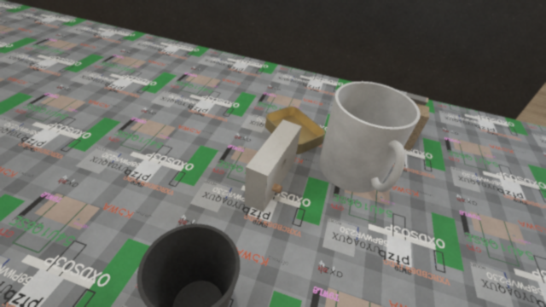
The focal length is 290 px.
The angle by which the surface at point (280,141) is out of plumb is 90 degrees.
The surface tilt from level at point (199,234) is 82 degrees.
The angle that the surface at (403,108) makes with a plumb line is 1 degree.
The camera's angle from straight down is 47 degrees.
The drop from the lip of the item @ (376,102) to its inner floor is 10.5 cm.
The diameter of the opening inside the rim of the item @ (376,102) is 9.2 cm.
